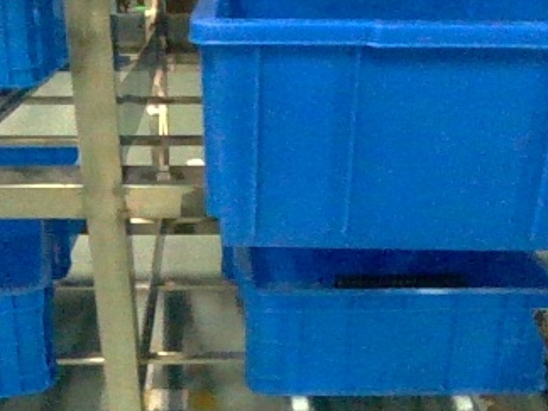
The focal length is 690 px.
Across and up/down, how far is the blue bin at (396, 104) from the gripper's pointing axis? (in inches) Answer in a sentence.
In the tool frame, pointing the fingers straight at the blue bin at (396, 104) calls for a shift of 4.4 inches right and 5.3 inches down.

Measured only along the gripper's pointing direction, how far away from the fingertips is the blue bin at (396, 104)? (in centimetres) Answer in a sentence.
In the pointing direction, the distance still to close between the jaws and the blue bin at (396, 104) is 33.8 centimetres.

